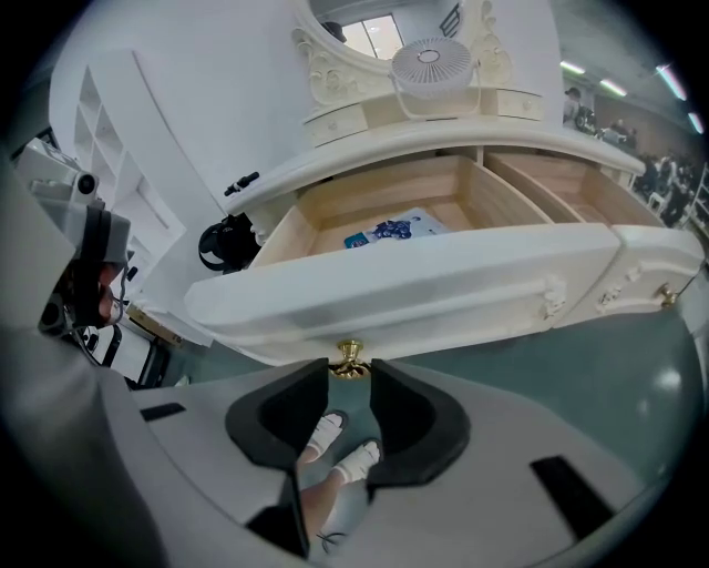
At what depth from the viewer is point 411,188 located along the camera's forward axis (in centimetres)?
28.8

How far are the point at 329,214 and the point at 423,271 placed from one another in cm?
31.9

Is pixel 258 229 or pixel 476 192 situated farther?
pixel 258 229

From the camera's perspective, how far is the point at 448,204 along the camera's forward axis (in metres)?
0.27

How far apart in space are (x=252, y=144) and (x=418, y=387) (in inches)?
34.65

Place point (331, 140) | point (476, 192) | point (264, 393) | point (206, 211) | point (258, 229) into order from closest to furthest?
point (264, 393)
point (476, 192)
point (258, 229)
point (331, 140)
point (206, 211)

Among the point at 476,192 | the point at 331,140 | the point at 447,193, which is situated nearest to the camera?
the point at 476,192

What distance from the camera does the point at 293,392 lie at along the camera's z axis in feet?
0.23

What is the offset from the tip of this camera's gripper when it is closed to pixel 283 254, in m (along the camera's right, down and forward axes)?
(-0.096, -0.092, 0.128)

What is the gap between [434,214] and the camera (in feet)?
0.85

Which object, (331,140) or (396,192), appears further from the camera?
(331,140)

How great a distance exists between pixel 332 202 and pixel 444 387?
0.35 m

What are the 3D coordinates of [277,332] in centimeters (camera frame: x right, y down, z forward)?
(-5.2, 3.5, 10.7)

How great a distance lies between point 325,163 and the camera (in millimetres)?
202

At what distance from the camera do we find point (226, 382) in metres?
0.06

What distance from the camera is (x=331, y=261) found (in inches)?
3.86

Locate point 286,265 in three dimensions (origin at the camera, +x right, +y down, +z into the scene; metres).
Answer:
(-0.045, -0.010, 0.107)

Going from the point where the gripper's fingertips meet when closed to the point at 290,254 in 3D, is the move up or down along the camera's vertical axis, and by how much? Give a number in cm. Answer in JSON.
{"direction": "up", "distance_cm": 9.5}

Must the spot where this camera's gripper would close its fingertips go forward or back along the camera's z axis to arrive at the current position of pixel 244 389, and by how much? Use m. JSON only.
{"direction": "back", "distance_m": 0.047}

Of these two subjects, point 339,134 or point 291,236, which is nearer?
point 291,236

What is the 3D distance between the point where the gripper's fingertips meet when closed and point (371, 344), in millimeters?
23

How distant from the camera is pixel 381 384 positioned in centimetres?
8.8

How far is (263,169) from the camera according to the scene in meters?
0.60

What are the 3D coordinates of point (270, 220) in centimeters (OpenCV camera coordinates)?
(-17.8, -13.3, 33.0)

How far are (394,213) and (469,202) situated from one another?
0.13 metres

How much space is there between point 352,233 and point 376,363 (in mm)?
244

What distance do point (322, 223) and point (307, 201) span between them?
5.9cm
